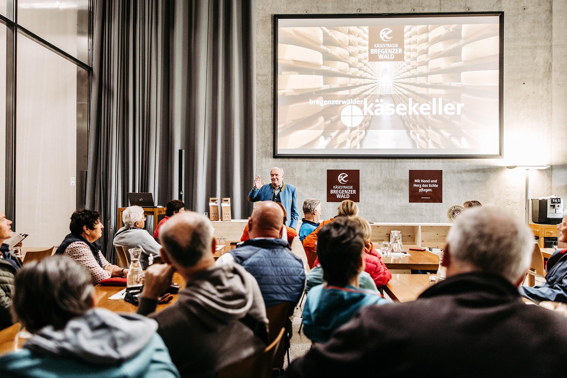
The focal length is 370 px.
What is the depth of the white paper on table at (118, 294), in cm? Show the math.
Edges: (108, 298), (126, 288)
Real span ≈ 12.3 cm
Span in the image = sqrt((126 - 108)^2 + (298 - 288)^2) = 21 px
Distance from the camera = focal length * real span / span in the image = 370 * 12.3 / 21 = 216.7 cm
